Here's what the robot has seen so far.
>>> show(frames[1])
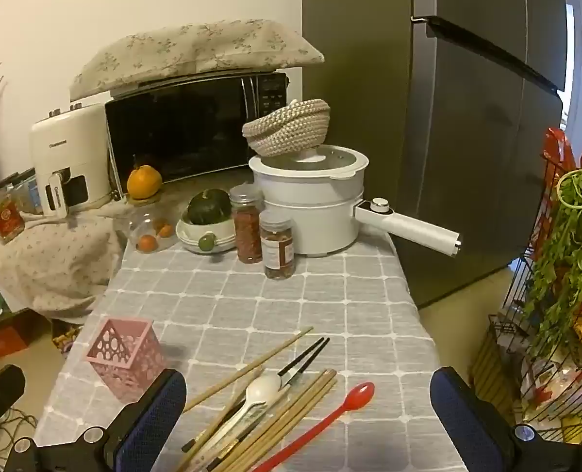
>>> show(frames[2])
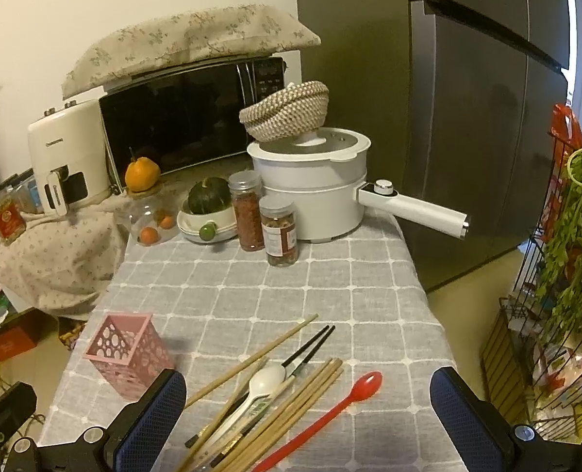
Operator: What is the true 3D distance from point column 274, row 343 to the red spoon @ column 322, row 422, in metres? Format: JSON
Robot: {"answer_m": 0.133}
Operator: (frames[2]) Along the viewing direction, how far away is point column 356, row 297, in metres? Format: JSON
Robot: {"answer_m": 0.445}
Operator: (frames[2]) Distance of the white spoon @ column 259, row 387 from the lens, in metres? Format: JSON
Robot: {"answer_m": 0.314}
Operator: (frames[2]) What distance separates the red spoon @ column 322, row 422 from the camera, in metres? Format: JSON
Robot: {"answer_m": 0.276}
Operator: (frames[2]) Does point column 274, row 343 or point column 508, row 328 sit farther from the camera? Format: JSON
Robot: {"answer": "point column 508, row 328"}
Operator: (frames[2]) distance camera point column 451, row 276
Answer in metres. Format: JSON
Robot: {"answer_m": 0.854}
